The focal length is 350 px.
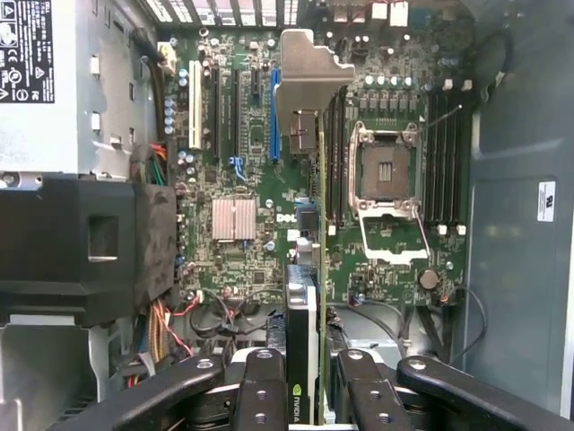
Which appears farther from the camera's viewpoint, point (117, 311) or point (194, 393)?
point (117, 311)

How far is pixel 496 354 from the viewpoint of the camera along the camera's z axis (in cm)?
32.3

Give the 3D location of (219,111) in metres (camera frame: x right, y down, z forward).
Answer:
(-0.069, -0.110, 0.361)

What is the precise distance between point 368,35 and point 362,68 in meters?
0.033

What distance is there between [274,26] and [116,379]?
0.349 metres

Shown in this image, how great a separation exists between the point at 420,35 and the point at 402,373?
0.371 m

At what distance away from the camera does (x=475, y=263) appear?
1.188 ft

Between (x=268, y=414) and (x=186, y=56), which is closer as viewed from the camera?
(x=268, y=414)

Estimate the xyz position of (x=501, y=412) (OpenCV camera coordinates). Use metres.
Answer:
(0.048, 0.043, 0.078)

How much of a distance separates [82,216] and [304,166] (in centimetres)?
21.5

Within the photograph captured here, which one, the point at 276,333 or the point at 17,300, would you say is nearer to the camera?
the point at 276,333

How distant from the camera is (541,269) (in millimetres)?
267

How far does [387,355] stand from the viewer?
0.988 feet

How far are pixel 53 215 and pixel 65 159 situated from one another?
0.036 metres

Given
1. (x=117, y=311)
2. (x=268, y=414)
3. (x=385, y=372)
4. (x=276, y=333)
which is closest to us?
(x=268, y=414)

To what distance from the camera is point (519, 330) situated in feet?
0.949

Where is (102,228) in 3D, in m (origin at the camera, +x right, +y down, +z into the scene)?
(-0.125, 0.006, 0.239)

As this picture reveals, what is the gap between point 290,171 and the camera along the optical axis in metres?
0.370

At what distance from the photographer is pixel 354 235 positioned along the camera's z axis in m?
0.375

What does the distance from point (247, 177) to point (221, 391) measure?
29.1 centimetres

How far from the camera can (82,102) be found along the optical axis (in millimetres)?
230

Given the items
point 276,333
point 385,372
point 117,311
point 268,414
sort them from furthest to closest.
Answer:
point 117,311, point 276,333, point 385,372, point 268,414

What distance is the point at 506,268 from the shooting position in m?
0.312
